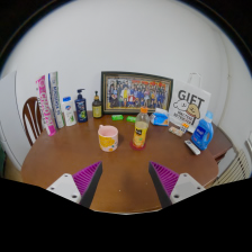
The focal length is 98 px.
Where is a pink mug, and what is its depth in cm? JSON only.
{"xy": [108, 137], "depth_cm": 41.9}
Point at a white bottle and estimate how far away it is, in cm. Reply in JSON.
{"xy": [68, 112], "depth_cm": 57.2}
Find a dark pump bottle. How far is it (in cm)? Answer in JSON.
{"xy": [81, 106], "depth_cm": 61.1}
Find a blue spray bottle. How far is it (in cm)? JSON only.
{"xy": [203, 133], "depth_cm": 47.9}
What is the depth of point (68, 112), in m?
0.572
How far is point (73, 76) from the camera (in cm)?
67.4
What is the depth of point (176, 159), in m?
0.439
